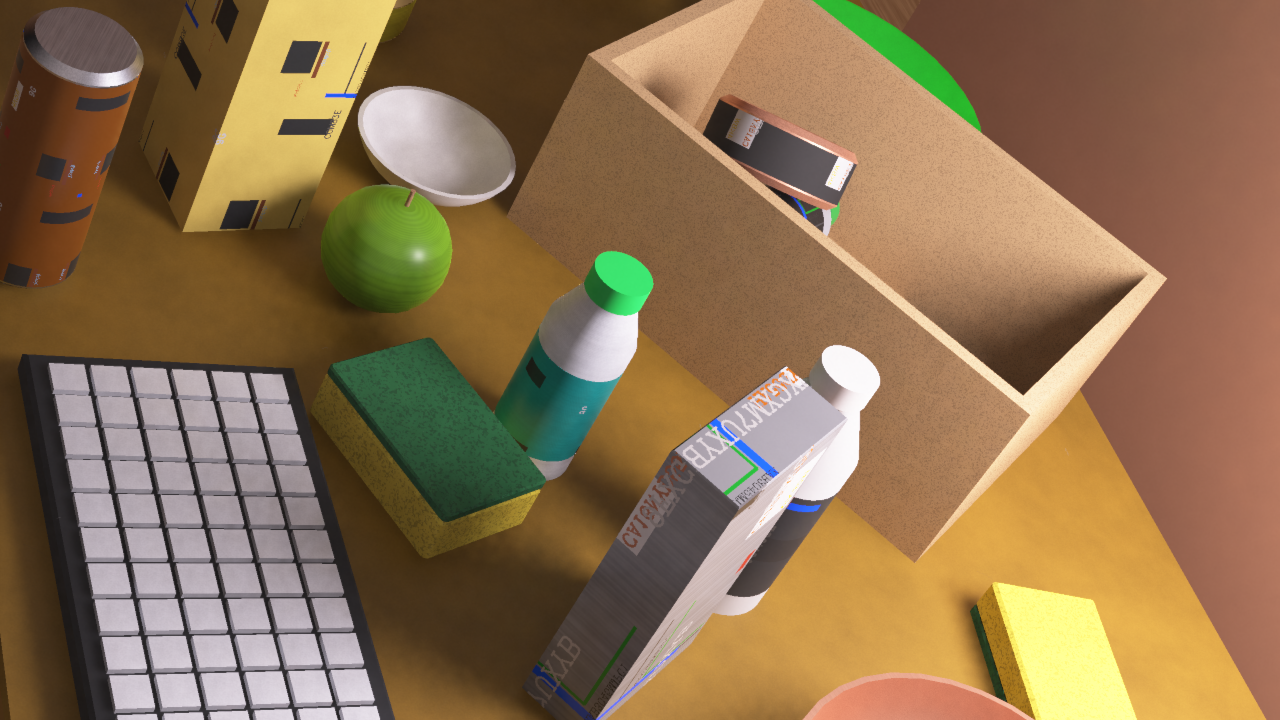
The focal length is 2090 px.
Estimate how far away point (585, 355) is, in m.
0.99
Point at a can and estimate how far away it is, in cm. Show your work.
Location: (781, 152)
Endpoints: (709, 120), (846, 185)
Span in pixels = √((846 - 709)² + (185 - 120)²) = 152 px
True span ≈ 8.3 cm
Distance = focal length × true span / span in pixels = 2090 × 8.3 / 152 = 114.1 cm
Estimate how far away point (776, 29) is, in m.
1.27
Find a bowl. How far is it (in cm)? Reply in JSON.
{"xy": [435, 145], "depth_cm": 119.8}
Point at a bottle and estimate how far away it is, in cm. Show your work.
Location: (575, 362)
Endpoints: (534, 337), (615, 383)
Span in pixels = √((615 - 534)² + (383 - 337)²) = 93 px
True span ≈ 4.5 cm
Distance = focal length × true span / span in pixels = 2090 × 4.5 / 93 = 101.1 cm
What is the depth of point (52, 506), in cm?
89.3
